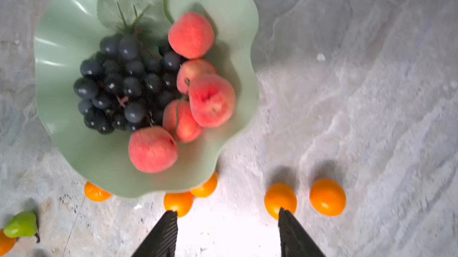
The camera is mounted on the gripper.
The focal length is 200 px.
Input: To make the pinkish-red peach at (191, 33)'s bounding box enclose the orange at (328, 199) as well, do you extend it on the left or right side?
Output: right
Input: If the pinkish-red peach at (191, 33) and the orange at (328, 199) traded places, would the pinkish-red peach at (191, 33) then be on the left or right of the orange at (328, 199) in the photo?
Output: right
